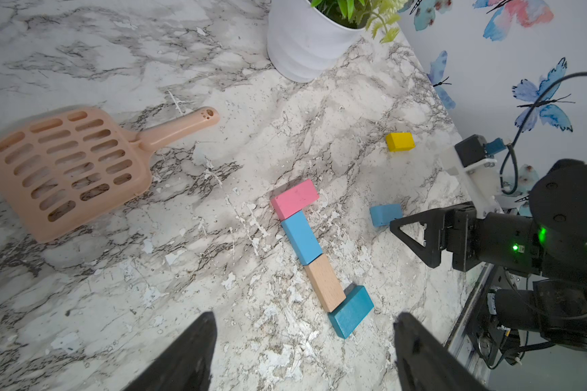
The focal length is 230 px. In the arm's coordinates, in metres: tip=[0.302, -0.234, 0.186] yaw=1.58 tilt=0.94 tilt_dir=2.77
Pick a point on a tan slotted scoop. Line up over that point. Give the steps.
Tan slotted scoop: at (68, 168)
Going straight down, the gripper lands at: (228, 301)
Gap right in the picture ≈ -0.147 m
Gap up in the picture ≈ 0.100 m
Picture right, in the arm's axes = (cos(yaw), sin(yaw)) = (cos(1.58), sin(1.58)) = (-0.009, 1.000)
Picture up, in the arm's axes = (-sin(yaw), cos(yaw)) = (-1.000, -0.009)
Move = gap right * picture right + gap up * picture up = -0.147 * (-0.009, 1.000) + 0.100 * (-1.000, -0.009) = (-0.099, -0.148) m
Target = tip + move = (0.302, -0.234) + (-0.099, -0.148) = (0.203, -0.382) m
Length of the move = sqrt((-0.099)^2 + (-0.148)^2) = 0.178 m
Lined up to begin with (within 0.02 m)? 0.178 >= 0.02, so no
